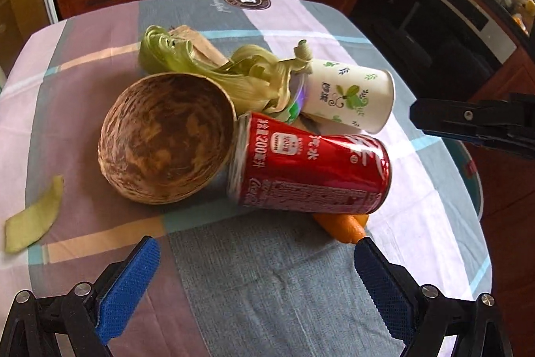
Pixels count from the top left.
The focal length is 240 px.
Prompt: Bucketing x into two bins where bin 0 is the left half, which does the toppled paper cup fall in, column 1 or column 0?
a: column 1
b: column 0
Response: a

Prompt: Is a leftward sweep from the image centre the one that risks meeting the toppled paper cup?
a: yes
b: no
Response: b

